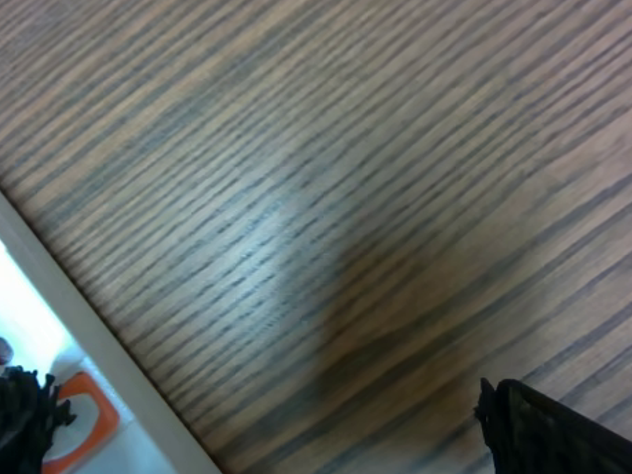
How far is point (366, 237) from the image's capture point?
125 mm

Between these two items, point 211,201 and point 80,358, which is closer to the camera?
point 80,358

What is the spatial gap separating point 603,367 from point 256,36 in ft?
0.428

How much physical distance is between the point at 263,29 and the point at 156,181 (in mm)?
55

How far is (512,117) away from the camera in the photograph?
0.416 ft

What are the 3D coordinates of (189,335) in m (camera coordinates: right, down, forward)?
(-0.036, 0.028, 0.124)

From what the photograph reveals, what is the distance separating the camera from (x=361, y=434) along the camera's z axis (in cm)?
12.0

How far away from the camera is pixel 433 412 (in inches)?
4.74

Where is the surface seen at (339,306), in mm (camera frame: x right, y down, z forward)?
(6, 19, 124)

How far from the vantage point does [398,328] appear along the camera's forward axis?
4.83 inches

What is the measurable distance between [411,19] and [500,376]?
0.332 feet

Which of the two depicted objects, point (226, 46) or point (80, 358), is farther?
point (226, 46)

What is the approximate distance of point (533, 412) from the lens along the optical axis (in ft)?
0.275

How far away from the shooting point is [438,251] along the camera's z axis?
0.408ft

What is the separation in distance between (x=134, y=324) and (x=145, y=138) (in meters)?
0.055

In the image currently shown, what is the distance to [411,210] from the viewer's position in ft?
0.411

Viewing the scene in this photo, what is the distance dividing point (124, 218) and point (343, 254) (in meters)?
0.065

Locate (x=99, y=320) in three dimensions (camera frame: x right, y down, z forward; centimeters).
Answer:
(-6.2, 2.4, 12.3)

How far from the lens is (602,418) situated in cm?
12.0

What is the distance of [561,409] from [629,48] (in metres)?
0.102

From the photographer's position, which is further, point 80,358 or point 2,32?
point 2,32
